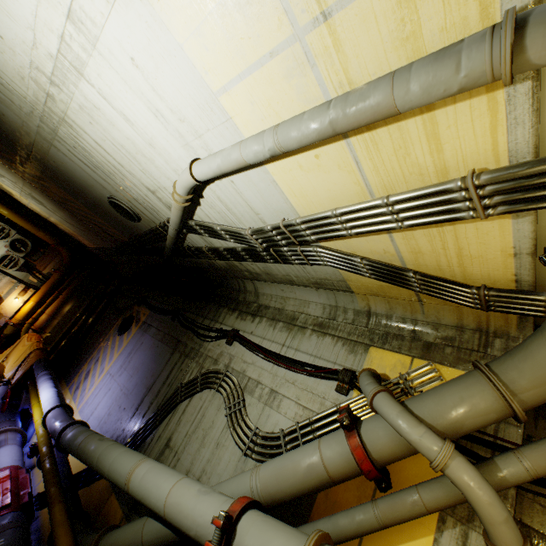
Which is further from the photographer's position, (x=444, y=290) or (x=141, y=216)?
(x=141, y=216)

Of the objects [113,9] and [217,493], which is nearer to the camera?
[113,9]

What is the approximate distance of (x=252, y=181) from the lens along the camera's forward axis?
11.3 ft

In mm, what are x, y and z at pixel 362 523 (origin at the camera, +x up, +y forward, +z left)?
(-2667, 2908, -950)

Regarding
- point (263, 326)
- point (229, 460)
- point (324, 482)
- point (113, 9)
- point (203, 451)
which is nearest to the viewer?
point (113, 9)

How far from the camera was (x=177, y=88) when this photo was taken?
276cm

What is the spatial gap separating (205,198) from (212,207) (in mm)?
207

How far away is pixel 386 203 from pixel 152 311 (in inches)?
362

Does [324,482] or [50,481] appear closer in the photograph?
[324,482]

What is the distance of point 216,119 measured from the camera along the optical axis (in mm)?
2859

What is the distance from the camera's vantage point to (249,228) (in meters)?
4.37

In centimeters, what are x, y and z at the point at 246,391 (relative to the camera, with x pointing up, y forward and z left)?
(-230, 530, 52)

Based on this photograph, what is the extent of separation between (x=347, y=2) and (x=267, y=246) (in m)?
3.08

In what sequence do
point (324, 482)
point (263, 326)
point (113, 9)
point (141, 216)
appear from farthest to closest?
1. point (141, 216)
2. point (263, 326)
3. point (324, 482)
4. point (113, 9)

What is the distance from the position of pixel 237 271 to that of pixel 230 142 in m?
3.91

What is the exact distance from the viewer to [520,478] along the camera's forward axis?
8.21 feet

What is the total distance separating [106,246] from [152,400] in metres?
8.35

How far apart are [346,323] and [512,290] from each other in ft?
8.15

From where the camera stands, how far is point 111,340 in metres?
10.2

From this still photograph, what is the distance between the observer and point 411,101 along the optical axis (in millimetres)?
1639

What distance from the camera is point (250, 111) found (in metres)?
2.58

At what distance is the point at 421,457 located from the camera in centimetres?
326

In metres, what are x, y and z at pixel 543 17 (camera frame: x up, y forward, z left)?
(1.12, 1.20, -1.19)
